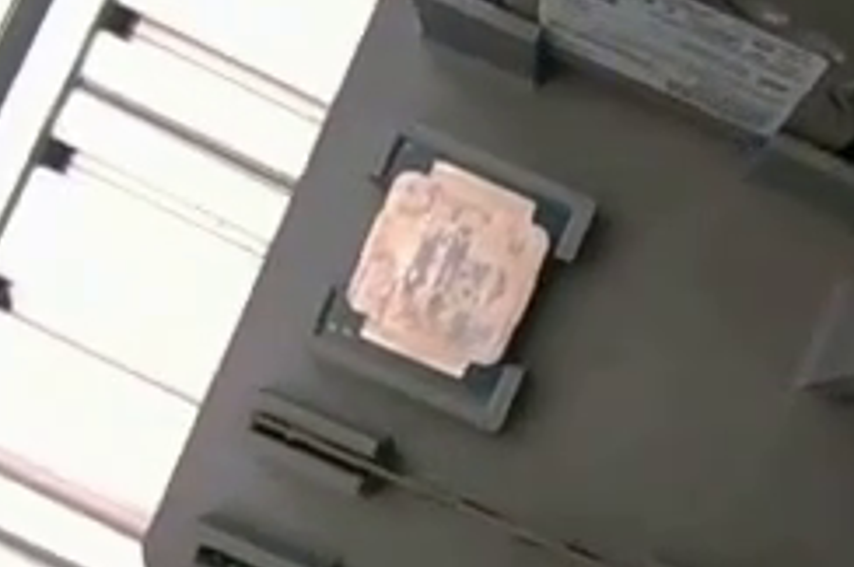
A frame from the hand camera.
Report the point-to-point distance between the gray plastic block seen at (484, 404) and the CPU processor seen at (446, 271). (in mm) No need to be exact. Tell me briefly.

It's about 35 mm.

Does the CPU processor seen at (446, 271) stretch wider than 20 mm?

yes

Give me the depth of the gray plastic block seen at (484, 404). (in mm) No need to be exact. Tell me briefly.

I'd say 354 mm.

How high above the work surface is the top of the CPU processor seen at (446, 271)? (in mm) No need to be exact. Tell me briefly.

It reaches 23 mm.

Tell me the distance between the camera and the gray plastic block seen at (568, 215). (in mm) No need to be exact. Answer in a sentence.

The gray plastic block seen at (568, 215) sits about 354 mm away.

